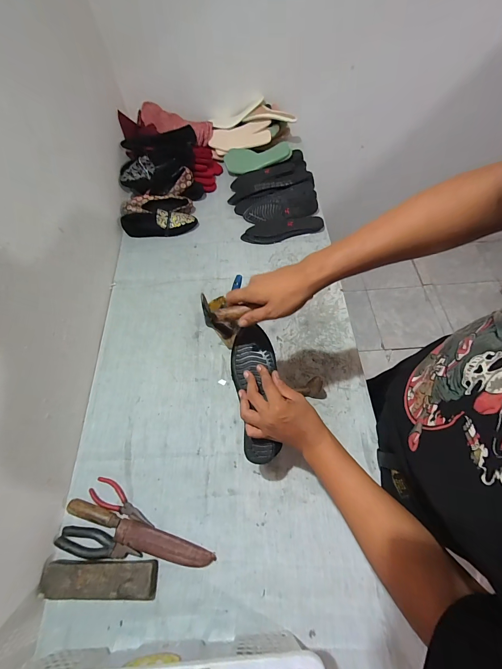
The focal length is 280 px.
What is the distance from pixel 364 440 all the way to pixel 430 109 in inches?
60.96

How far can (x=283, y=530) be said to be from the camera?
561 millimetres

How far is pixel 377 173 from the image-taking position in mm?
1556

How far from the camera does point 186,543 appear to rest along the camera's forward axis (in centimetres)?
55.4

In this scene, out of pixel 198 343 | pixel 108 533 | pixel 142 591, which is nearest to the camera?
pixel 142 591

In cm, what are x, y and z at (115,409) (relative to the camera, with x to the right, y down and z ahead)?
(-33.6, 18.5, 69.7)

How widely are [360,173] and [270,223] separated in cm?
97.1

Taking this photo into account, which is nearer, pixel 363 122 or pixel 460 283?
pixel 363 122

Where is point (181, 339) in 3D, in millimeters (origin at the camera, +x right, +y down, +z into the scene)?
(-190, 14, 773)

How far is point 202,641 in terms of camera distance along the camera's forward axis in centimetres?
49.1

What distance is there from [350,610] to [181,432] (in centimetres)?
45.5

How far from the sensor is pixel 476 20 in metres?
0.973

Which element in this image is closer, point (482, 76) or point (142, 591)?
point (142, 591)

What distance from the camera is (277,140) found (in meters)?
1.108

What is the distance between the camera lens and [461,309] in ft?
5.410

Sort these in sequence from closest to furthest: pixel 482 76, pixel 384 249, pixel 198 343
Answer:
pixel 384 249 → pixel 198 343 → pixel 482 76

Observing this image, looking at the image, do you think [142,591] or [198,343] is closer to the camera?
[142,591]

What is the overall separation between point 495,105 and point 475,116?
71 millimetres

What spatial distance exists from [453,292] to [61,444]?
2028 millimetres

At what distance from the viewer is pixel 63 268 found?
2.271 feet

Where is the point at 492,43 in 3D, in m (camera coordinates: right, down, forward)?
(0.905, -1.091, 1.057)

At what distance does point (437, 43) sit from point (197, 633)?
1.832 meters

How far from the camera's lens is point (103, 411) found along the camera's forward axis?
27.44 inches
